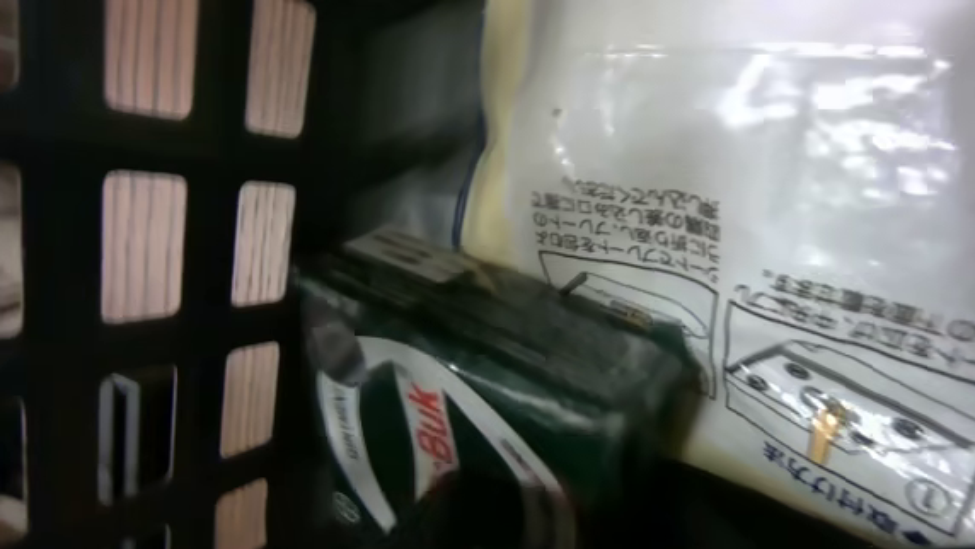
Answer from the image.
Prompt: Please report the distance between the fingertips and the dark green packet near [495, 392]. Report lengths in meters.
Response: 0.025

